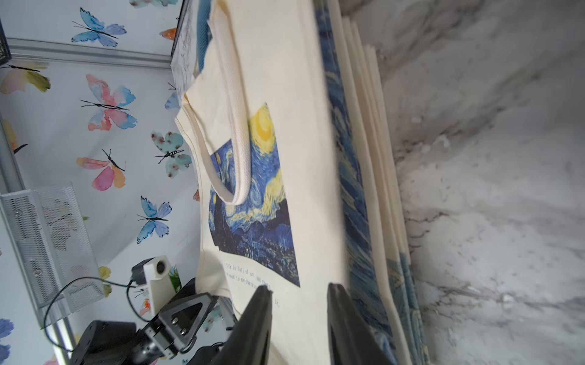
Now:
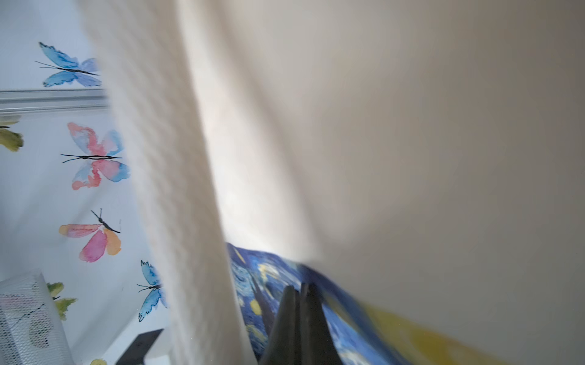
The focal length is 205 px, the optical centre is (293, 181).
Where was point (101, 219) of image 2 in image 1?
[110, 157]
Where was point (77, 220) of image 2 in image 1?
[91, 155]
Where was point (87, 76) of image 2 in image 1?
[107, 37]
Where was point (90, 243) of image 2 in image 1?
[101, 176]
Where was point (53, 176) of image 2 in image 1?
[73, 117]
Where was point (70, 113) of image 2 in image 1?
[88, 67]
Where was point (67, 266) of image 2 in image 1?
[82, 190]
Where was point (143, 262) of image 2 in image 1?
[142, 197]
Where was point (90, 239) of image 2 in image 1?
[101, 172]
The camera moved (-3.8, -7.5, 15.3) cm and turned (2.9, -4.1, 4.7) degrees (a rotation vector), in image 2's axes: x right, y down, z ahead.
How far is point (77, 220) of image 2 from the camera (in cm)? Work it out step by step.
Match in image 1: (91, 155)
Lens distortion: small
Corrected for the turn = (91, 155) rotated by (-2.9, 4.1, -4.7) degrees = (118, 182)
Shift in x = 118 - 77 = 41 px
Pixels from centre = 118 - 293 = -175 px
Depth = (focal length · move right - pixels from centre · move ahead) / shift = (205 · (-3.8) - (-175) · 15.3) / 41 = (-779 - (-2677.5)) / 41 = 1898.5 / 41 = 46.3 cm
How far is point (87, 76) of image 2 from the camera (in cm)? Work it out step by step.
Match in image 1: (107, 37)
Lens distortion: small, but non-square pixels can throw off triangulation
Estimated depth ≈ 41.9 cm
